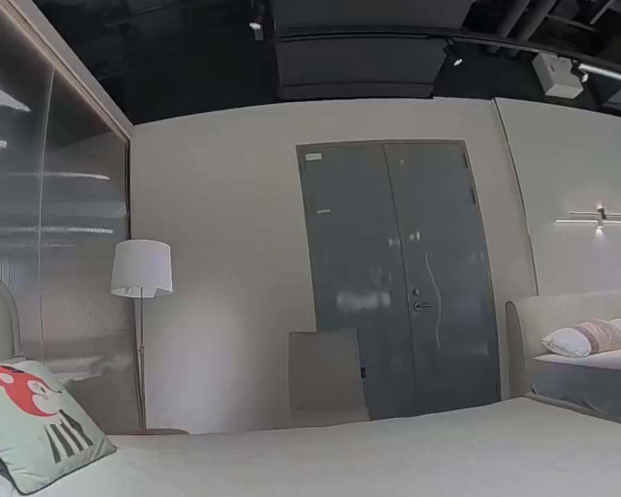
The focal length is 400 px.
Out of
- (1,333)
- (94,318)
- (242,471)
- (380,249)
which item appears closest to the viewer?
(242,471)

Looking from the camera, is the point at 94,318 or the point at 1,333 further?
the point at 94,318

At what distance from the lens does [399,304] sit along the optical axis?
2938 mm

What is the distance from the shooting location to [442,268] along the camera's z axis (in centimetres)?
302.7

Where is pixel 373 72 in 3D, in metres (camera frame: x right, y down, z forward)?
(0.524, -1.418, 3.020)

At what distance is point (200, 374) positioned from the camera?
2658 mm

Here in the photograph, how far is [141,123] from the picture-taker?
10.469 feet

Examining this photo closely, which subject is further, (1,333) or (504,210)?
(504,210)

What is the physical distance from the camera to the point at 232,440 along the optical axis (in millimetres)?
1110

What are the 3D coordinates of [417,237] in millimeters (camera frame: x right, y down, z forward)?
(840, -105, 3068)

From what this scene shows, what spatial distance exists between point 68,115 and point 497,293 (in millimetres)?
3350

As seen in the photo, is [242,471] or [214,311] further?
[214,311]

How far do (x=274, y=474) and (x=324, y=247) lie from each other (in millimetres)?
2283

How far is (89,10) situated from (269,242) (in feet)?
8.638

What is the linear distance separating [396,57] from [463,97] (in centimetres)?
95.0

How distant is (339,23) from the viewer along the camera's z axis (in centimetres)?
244.3

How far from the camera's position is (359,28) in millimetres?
2511

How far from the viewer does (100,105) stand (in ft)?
8.417

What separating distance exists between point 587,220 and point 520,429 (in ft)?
10.300

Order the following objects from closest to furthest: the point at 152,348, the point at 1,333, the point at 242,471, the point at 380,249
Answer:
the point at 242,471 < the point at 1,333 < the point at 152,348 < the point at 380,249

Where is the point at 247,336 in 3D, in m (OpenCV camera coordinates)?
(-0.454, 0.629, 2.773)

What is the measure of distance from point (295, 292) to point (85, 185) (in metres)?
1.650

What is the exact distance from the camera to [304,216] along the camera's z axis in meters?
3.040
